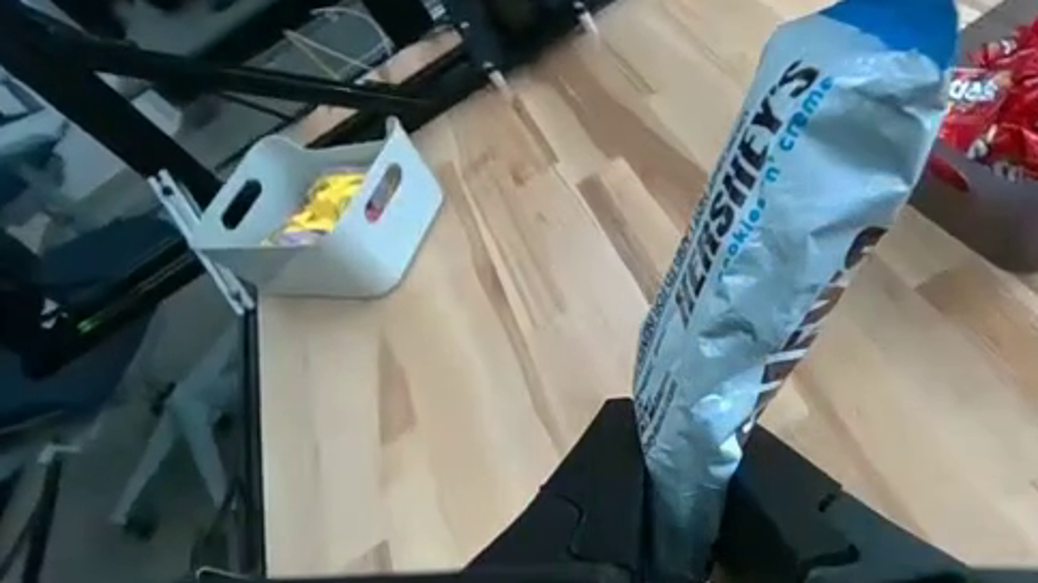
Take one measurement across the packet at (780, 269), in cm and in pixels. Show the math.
Physical span ≈ 2.0 cm
Edges: (689, 229), (839, 295)
Span in pixels = √((839 − 689)² + (295 − 229)²) = 164 px
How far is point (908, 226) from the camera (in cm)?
41.9
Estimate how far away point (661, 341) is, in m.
0.090
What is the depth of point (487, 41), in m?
0.694
